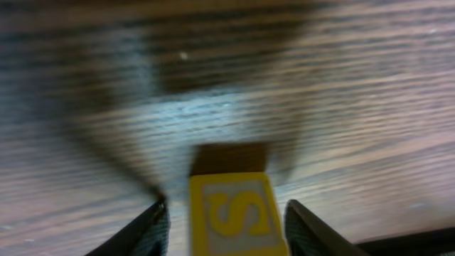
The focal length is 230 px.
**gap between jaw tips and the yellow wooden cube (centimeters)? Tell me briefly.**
Around 2.1 cm, I'd say.

